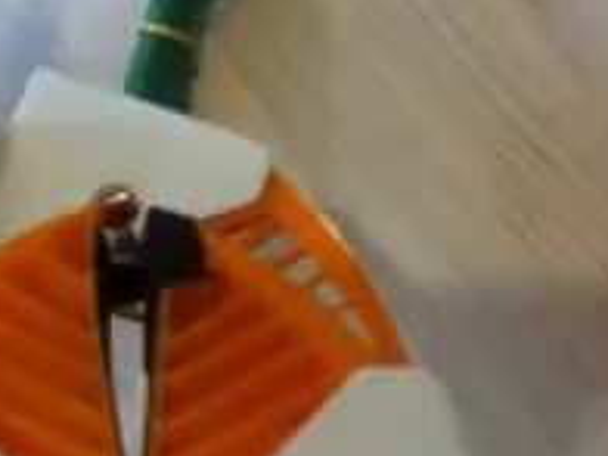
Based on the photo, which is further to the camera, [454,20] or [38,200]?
[454,20]

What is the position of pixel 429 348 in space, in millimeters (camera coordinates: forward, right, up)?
(391, 41, -40)

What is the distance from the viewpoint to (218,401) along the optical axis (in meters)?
0.162

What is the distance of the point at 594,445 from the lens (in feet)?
1.259

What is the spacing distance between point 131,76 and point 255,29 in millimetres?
50

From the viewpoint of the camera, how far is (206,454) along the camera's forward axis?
153 mm

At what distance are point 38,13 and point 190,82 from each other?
2.74 inches

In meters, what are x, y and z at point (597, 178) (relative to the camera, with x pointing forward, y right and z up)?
(0.394, 0.094, 0.016)

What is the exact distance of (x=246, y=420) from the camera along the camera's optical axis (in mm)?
161

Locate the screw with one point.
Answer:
(116,215)

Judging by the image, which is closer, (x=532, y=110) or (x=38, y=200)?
(x=38, y=200)

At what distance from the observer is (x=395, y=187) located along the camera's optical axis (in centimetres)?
39.9

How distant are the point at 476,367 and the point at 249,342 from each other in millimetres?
230

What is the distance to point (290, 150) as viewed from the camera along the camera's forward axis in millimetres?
403

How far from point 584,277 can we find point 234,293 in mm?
236

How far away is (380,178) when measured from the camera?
1.311ft

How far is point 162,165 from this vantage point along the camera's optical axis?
232 mm
